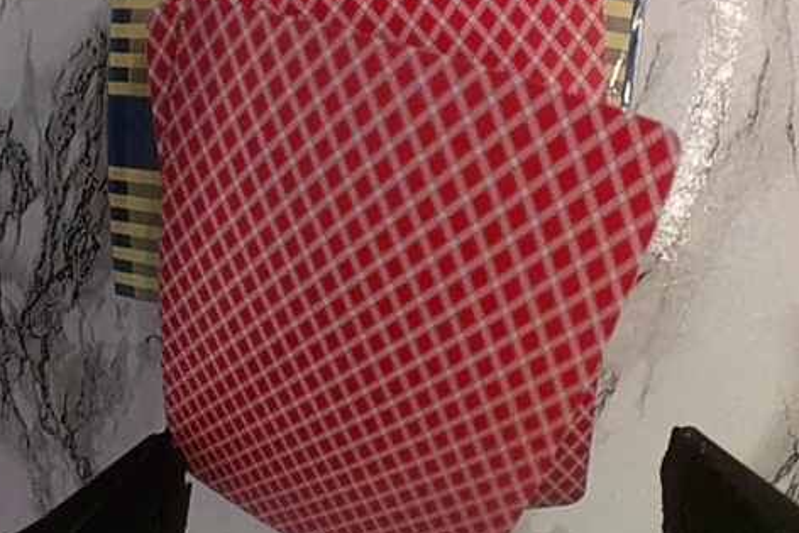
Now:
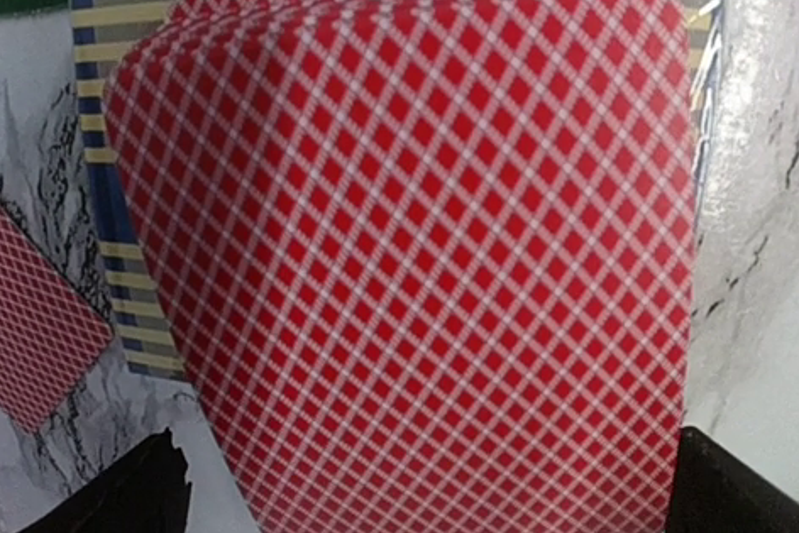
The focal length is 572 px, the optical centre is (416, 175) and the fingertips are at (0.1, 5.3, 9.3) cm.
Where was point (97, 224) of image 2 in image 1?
[109, 153]
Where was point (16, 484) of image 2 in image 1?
out of view
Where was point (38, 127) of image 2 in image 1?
[54, 75]
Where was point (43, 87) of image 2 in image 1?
[65, 39]
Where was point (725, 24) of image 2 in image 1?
[645, 17]
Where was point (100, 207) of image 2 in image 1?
[115, 137]
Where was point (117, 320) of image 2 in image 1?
[112, 243]
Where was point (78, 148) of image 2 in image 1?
[92, 94]
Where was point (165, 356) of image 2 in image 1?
[152, 277]
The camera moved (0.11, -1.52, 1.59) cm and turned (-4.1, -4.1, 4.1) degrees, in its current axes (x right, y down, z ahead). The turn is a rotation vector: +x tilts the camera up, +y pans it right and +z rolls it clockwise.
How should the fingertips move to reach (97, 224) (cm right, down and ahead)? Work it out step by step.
In image 1: (109, 153)
Lens distortion: significant, but it mostly cancels in the depth
Without the rotation = (109, 153) rotated by (4.1, 4.1, -4.1) degrees = (157, 133)
Disparity in y = 133 - 224 = -91 px
Pixels from centre = 133 - 175 = -42 px
Depth = (focal length * move down - pixels from centre * move ahead) / disparity = (572 * (-1.52) - (-42) * 1.59) / (-91) = (-869.44 - (-66.78)) / (-91) = -802.66 / (-91) = 8.8 cm
Right of the camera: about -5.5 cm
Down from the camera: about 0.8 cm
From the fingertips = (right, down, depth) - fingertips = (-5.5, 0.8, 8.8) - (0.1, 5.3, 9.3) = (-5.6, -4.5, -0.5) cm
Would the fingertips close on that exact spot? no
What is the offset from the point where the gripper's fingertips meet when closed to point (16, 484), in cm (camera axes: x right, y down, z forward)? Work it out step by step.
In image 1: out of view, so can't triangulate
Estimated depth: about 13.7 cm
Right of the camera: about -13.2 cm
Down from the camera: about 10.2 cm
From the fingertips = (right, down, depth) - fingertips = (-13.2, 10.2, 13.7) - (0.1, 5.3, 9.3) = (-13.3, 4.9, 4.4) cm
Would the fingertips close on that exact spot? no
